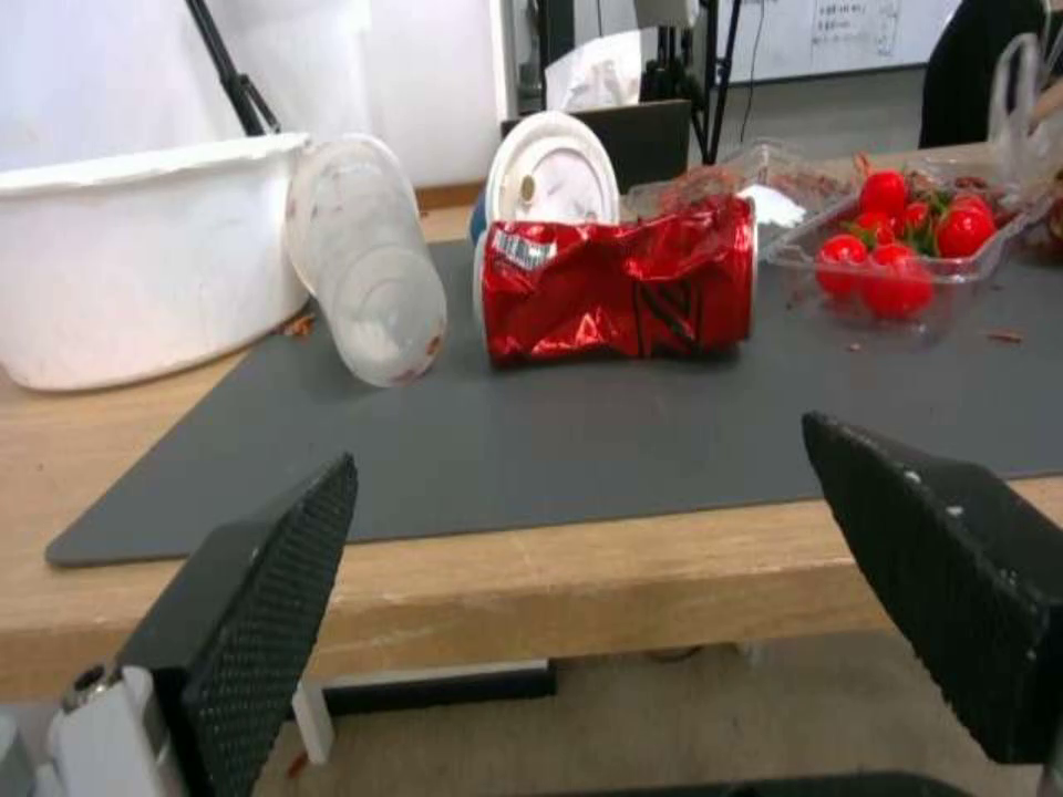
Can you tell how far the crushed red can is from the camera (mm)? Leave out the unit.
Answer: 259
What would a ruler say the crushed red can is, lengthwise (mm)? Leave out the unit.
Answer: 130
